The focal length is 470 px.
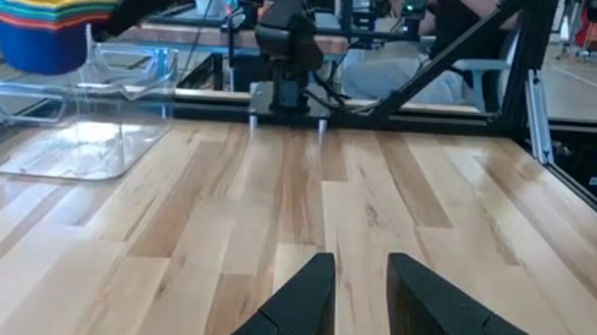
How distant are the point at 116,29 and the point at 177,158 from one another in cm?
16.5

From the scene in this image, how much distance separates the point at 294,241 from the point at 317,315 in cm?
36.3

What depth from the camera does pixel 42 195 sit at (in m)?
0.494

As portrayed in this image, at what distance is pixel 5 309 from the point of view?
1.091 ft

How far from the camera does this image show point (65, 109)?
0.494 m

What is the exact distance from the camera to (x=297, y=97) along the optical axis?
73.9 centimetres

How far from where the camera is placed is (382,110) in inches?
29.41

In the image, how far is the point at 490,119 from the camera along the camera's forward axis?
75.7cm

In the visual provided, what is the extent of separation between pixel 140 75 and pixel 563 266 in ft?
1.733

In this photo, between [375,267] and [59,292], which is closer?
[59,292]

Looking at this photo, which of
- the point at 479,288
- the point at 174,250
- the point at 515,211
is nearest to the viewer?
the point at 479,288

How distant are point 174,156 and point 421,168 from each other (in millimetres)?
321

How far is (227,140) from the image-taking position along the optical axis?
67.2 centimetres

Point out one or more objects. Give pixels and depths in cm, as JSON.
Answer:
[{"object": "basket", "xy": [77, 120], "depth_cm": 50.3}]

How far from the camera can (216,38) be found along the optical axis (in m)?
1.753

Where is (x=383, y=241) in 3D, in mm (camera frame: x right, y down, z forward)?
(81, 71, 438)

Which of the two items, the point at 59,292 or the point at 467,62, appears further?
the point at 467,62

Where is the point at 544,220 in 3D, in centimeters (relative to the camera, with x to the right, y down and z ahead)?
(26.8, 5.7, 49.3)
